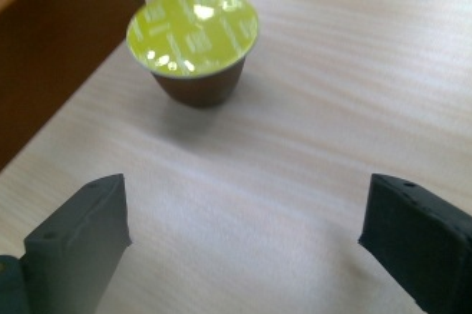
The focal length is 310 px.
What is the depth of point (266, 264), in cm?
11.3
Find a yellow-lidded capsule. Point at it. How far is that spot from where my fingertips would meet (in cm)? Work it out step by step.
Where the fingertips would meet: at (242, 189), depth: about 11.2 cm
Yellow-lidded capsule: at (197, 43), depth: about 11.6 cm
Forward = object depth - fingertip depth = 11.6 - 11.2 = 0.4 cm
Right of the fingertips: about -1.6 cm
Down from the fingertips: about -5.4 cm
Total distance = sqrt(forward^2 + right^2 + down^2) = sqrt(0.4^2 + (-1.6)^2 + (-5.4)^2) = 5.6 cm
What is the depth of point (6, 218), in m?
0.131
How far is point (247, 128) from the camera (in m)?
0.141
